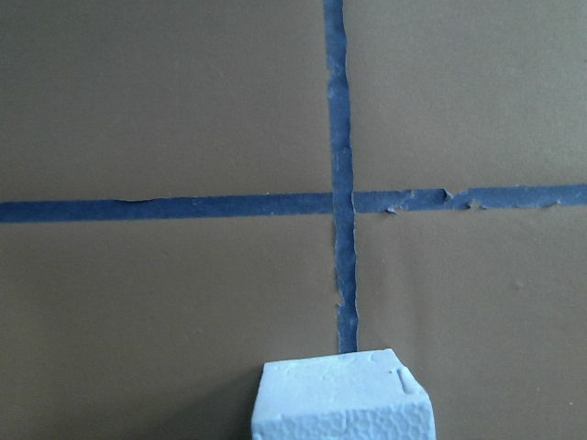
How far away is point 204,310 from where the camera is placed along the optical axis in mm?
196

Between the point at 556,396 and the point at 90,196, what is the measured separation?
0.236m

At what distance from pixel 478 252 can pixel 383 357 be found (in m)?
0.065

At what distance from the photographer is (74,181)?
196 mm

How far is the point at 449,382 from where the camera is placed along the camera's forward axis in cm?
19.7

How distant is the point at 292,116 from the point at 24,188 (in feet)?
0.420

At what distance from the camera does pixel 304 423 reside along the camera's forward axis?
13.6 cm

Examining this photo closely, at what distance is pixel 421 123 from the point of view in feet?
0.643

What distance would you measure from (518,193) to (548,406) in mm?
100

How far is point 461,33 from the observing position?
0.642ft

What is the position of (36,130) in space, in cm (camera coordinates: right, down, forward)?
(-11.9, -4.1, 19.5)

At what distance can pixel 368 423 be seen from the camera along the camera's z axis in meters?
0.136

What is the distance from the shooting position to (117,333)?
7.72 inches

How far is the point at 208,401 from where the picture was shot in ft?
0.645

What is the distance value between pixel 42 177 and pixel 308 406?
0.156 meters

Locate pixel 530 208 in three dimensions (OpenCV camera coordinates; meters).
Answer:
(0.109, -0.005, 0.196)

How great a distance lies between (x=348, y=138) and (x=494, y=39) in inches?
3.23

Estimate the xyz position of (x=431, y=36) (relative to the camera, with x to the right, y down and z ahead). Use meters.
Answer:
(0.063, -0.084, 0.196)
